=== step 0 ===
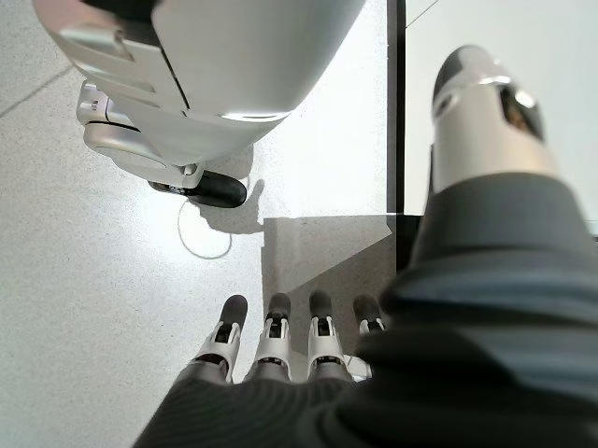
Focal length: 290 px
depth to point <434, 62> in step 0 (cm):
55
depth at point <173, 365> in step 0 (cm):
62
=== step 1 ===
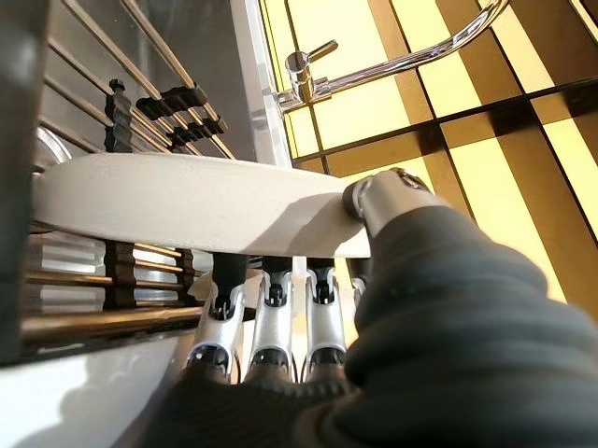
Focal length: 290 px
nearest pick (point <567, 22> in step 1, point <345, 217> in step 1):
point <345, 217> in step 1
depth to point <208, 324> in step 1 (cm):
12
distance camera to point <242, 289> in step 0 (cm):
63
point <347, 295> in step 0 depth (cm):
68
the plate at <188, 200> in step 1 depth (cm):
10
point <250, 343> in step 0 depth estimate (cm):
64
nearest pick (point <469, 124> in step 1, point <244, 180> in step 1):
point <244, 180> in step 1
